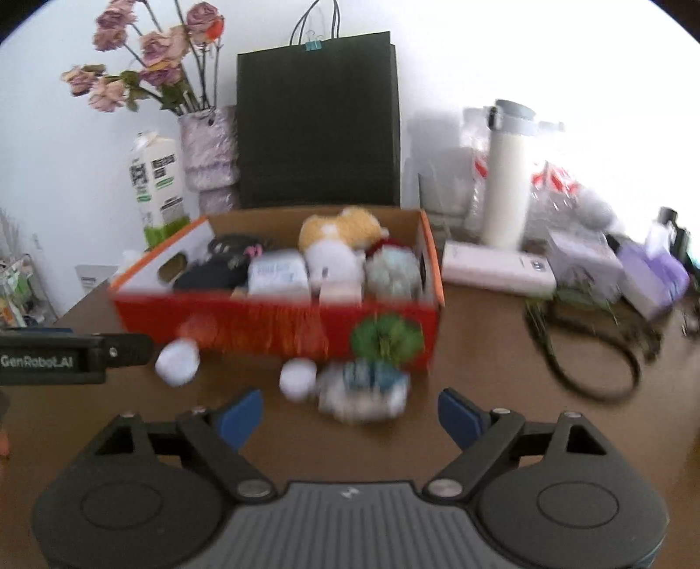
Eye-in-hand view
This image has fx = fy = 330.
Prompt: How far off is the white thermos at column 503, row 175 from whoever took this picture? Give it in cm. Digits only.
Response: 36.2

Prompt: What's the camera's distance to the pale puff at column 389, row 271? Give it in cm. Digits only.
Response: 32.6

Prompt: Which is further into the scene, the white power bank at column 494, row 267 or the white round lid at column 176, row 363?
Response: white power bank

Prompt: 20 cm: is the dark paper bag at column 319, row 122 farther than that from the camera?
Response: Yes

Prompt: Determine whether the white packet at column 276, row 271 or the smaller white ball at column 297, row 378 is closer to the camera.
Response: smaller white ball

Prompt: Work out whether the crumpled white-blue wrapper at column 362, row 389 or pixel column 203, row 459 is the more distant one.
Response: crumpled white-blue wrapper at column 362, row 389

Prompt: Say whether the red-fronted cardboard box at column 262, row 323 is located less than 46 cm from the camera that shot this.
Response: Yes

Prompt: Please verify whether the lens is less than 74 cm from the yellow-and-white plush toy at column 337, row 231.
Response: Yes

